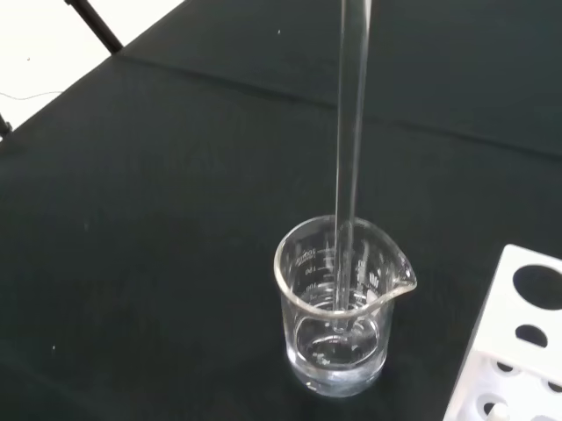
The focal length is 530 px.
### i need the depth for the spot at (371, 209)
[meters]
0.446 m.

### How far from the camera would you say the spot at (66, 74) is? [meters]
2.223 m.

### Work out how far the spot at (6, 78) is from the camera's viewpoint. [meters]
2.237 m.

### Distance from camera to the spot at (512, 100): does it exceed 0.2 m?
Yes.

